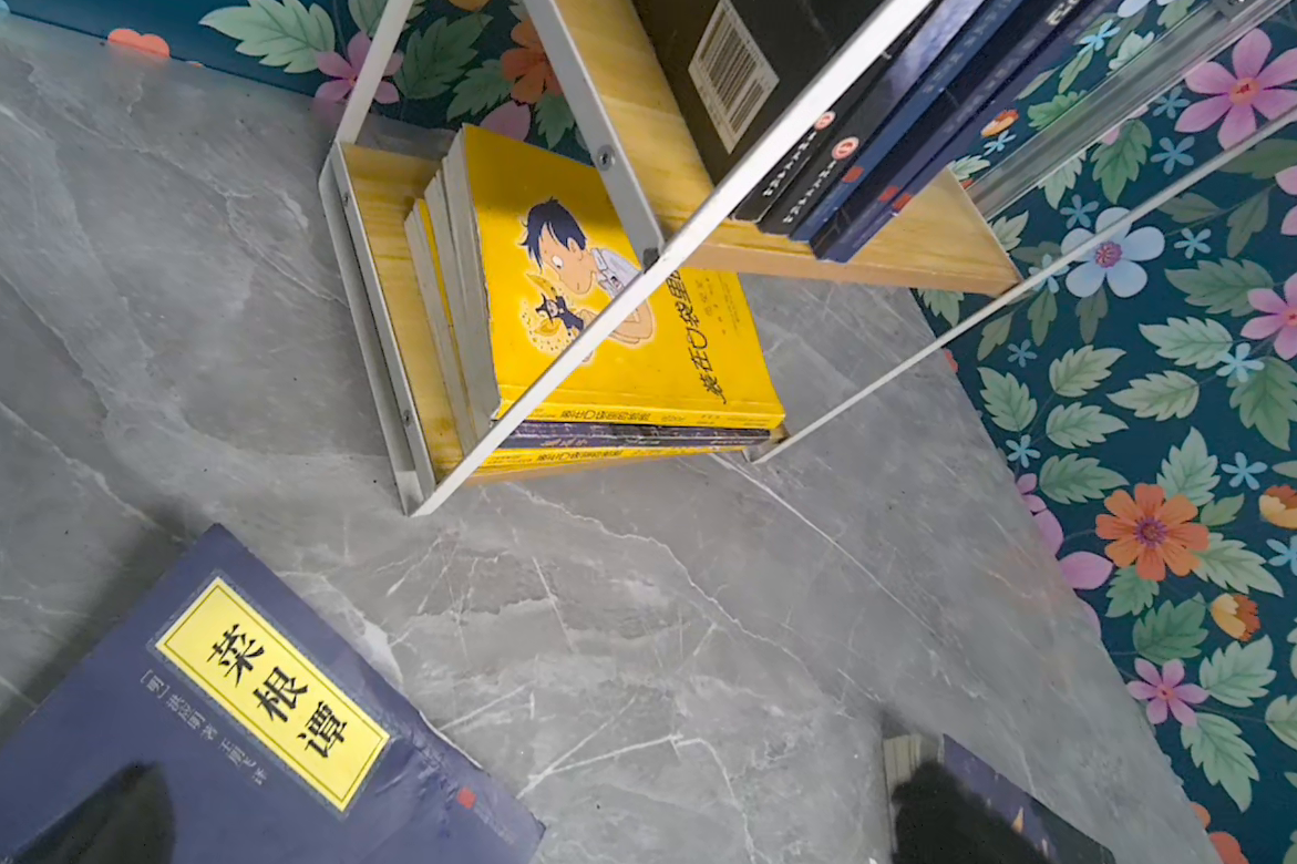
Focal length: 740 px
1. To make the navy book at (356, 849) as far from the camera as the yellow book at (673, 368), which way would the navy book at (356, 849) need to move, toward the camera or away from the camera?
away from the camera
2. Suppose a person claims the navy book at (356, 849) is farther from the lens than the yellow book at (673, 368). Is that person right or wrong?
wrong
3. Is the yellow book at (673, 368)'s pixel column index in the image higher than the navy book at (356, 849)'s?
yes
